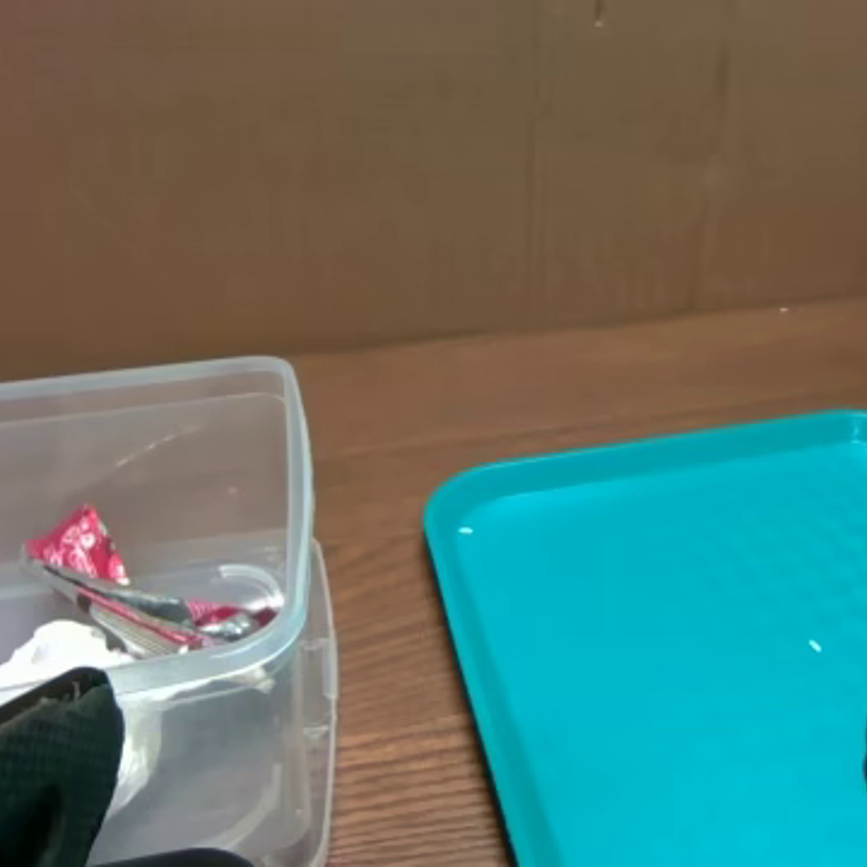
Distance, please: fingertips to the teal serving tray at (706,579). 29.0 cm
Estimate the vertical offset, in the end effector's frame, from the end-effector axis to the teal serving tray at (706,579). down 14.9 cm
